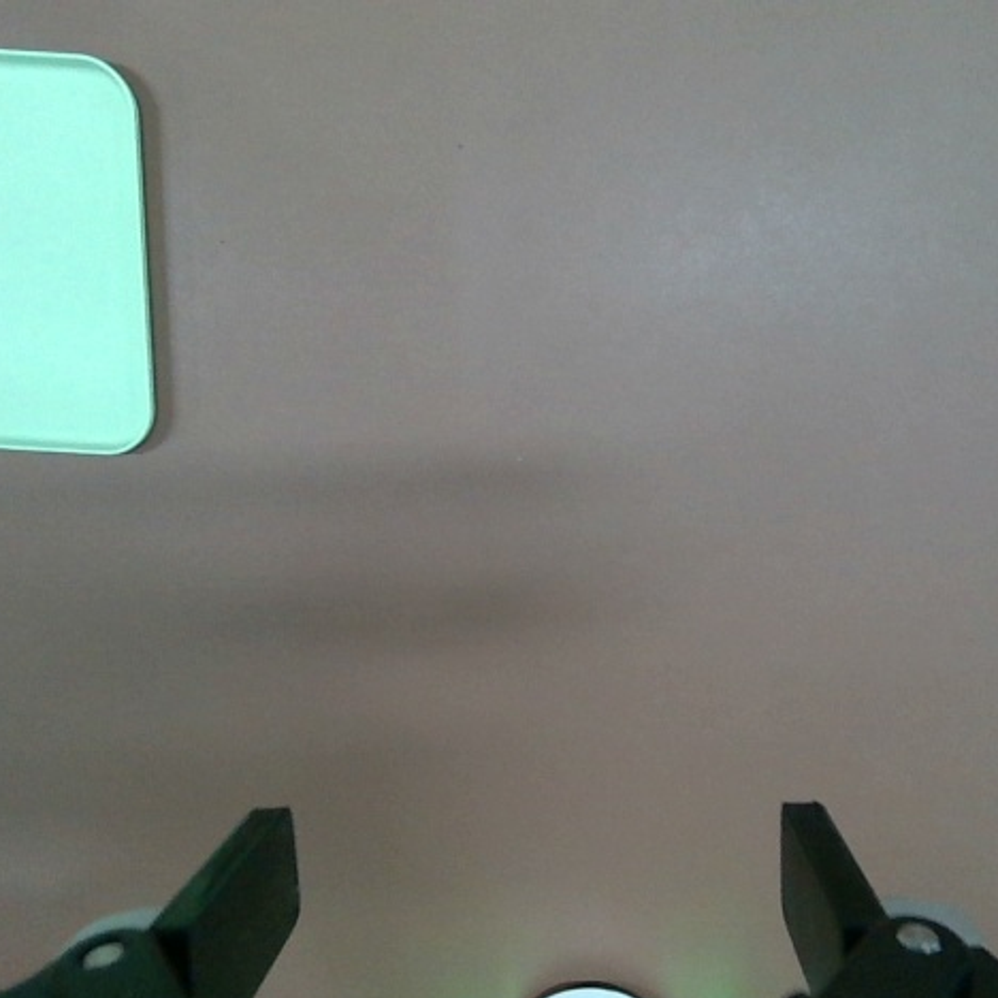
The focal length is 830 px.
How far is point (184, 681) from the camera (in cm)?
64.4
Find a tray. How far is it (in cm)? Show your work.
Pixel: (26, 254)
Edge pixels: (29, 52), (29, 448)
Size in the image = 448 - 52 = 396 px
Real size: about 26.8 cm
Distance from the camera = focal length * real size / size in the image = 830 * 26.8 / 396 = 56.2 cm
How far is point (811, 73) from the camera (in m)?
0.532
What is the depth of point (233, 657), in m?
0.638
